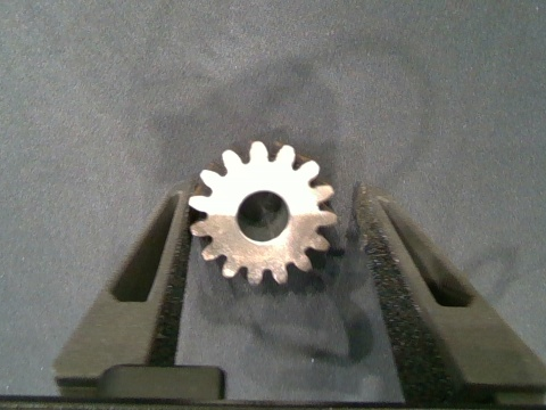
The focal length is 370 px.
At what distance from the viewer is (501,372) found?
2.70 inches

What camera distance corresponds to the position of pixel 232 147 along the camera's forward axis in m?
0.126

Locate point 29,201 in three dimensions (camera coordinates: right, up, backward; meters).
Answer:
(-0.086, 0.001, -0.123)

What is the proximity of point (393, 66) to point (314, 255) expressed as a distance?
0.070m

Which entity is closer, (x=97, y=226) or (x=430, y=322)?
(x=430, y=322)

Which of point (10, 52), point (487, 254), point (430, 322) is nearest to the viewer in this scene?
point (430, 322)

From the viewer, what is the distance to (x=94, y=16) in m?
0.114

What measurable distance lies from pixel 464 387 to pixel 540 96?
0.114 m

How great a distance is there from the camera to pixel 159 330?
0.238 ft

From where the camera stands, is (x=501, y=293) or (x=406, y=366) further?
(x=501, y=293)

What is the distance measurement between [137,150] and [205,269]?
4.9 cm

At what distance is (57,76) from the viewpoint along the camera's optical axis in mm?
116

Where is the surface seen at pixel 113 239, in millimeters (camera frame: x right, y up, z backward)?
(-58, -13, -129)

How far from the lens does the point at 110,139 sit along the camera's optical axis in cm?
12.2

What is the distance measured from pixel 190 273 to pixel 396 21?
0.367ft

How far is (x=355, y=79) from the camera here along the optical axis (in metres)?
0.126

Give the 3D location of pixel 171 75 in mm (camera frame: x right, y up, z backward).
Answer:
(-34, 43, -120)

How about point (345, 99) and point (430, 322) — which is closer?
point (430, 322)

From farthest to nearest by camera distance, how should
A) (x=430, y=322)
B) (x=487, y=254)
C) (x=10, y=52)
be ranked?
(x=487, y=254) → (x=10, y=52) → (x=430, y=322)

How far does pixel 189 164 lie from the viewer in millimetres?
126

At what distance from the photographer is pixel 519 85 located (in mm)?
133

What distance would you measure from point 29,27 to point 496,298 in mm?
193

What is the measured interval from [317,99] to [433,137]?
0.043m
